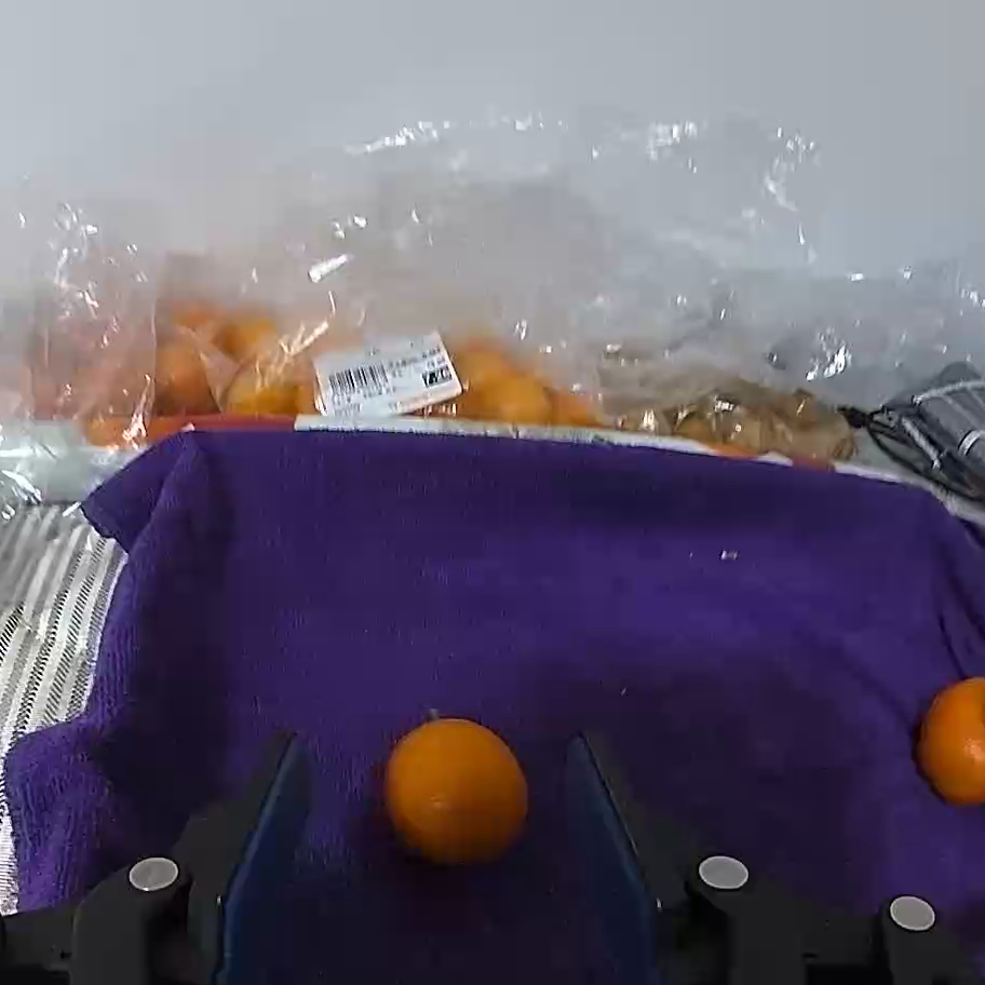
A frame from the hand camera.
Suppose the small smooth orange fruit at (x=450, y=784) doesn't move. Would the purple towel at (x=757, y=629) have to travel farther from the camera or closer to the camera to reach it? -> closer
Keeping the camera still, which direction would the purple towel at (x=757, y=629) have to move to be centred left-to-right in the image? Answer left or right. -> left
The small smooth orange fruit at (x=450, y=784) is fixed in place; which horizontal direction should the purple towel at (x=757, y=629) be shifted to reach it? -> left
is the small smooth orange fruit at (x=450, y=784) less than 5.5 cm across -> yes
Looking at the frame, which way is the purple towel at (x=757, y=629) from the small smooth orange fruit at (x=450, y=784), up or down? -> up
